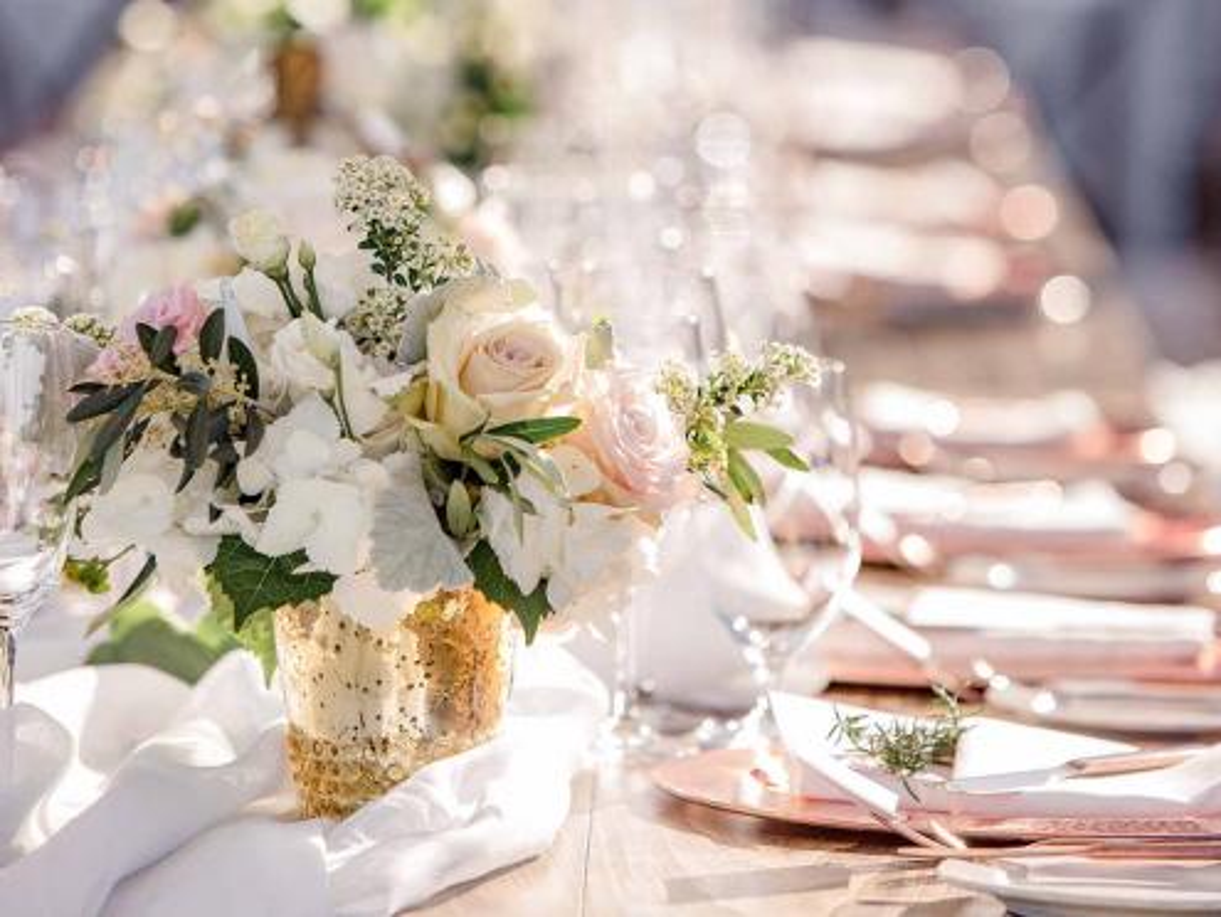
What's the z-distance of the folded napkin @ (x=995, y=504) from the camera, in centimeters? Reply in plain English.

The folded napkin @ (x=995, y=504) has a depth from the camera of 289.2cm.

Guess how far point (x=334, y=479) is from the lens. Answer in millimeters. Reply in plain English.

Measured from the camera, point (x=334, y=479) is 1715mm away.

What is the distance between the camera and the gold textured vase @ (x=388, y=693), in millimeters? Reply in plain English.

The range from the camera to the gold textured vase @ (x=388, y=693) is 1797mm.

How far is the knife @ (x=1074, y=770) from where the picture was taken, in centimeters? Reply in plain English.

Relative to the camera, the knife @ (x=1074, y=770) sits at a depth of 182.3cm.

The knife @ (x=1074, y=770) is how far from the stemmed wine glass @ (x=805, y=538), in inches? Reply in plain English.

The vector from the stemmed wine glass @ (x=805, y=538) to the knife @ (x=1074, y=770) has a length of 9.5in.

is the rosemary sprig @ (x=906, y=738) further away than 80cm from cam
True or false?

true

